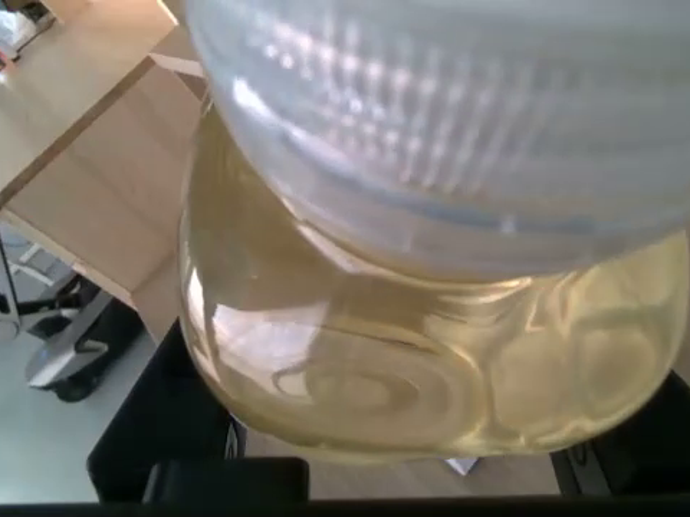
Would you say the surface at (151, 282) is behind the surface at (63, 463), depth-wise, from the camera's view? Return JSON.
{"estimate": false}
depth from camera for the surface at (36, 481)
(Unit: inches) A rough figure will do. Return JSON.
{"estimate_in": 68}
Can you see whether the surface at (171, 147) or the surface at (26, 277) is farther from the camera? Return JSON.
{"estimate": "surface at (26, 277)"}
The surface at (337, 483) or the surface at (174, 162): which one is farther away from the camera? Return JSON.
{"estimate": "surface at (174, 162)"}
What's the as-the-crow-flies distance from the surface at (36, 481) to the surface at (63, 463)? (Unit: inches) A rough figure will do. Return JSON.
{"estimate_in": 5}
